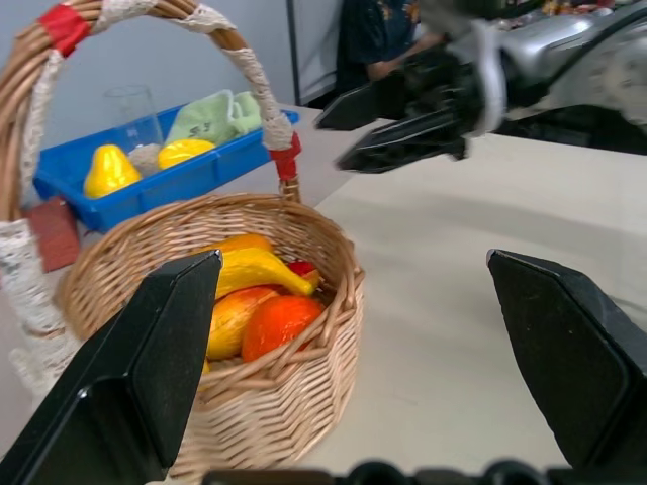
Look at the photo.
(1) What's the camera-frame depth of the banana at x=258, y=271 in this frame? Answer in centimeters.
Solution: 29.7 cm from the camera.
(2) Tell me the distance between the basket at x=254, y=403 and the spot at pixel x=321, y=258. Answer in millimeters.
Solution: It's about 136 mm.
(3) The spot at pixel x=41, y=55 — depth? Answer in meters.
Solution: Somewhere near 0.148 m.
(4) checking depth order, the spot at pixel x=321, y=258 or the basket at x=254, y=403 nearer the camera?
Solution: The basket at x=254, y=403 is in front.
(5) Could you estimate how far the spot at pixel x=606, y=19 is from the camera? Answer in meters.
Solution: It's roughly 0.248 m from the lens.
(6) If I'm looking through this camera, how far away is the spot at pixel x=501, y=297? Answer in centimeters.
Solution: Close to 9.7 cm.
